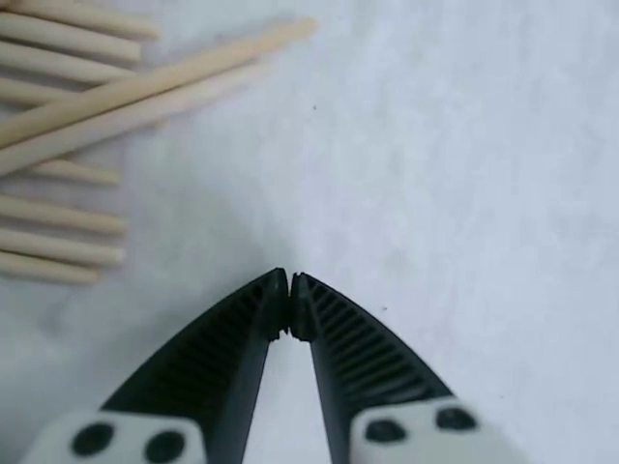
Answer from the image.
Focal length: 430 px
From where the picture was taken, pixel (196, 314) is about 13.8 cm away.
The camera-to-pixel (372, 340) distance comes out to 10.0 cm.
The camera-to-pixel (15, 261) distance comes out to 11.8 cm.
